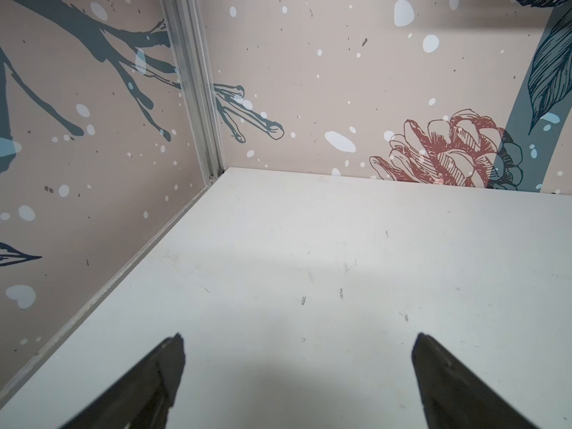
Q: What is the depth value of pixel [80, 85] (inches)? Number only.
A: 11.2
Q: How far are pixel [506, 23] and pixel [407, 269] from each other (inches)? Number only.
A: 14.5
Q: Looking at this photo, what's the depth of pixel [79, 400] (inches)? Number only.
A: 7.5
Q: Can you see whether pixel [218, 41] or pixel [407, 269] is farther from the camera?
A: pixel [218, 41]
